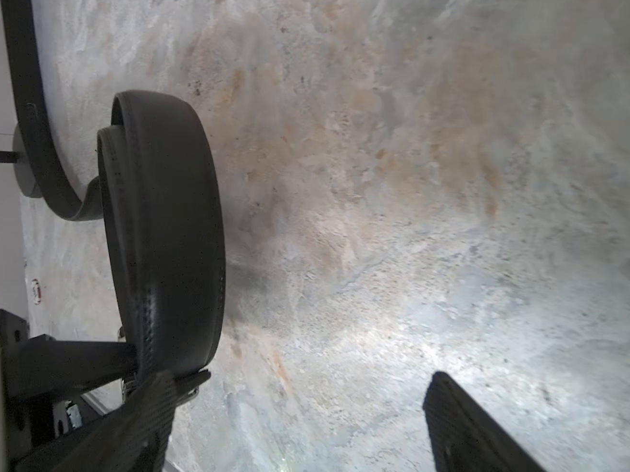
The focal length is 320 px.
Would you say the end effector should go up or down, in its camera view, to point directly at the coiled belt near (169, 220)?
Move up in the image.
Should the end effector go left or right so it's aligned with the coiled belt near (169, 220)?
Left for the coiled belt near (169, 220).
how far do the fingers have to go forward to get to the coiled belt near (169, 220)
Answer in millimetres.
Roughly 66 millimetres.
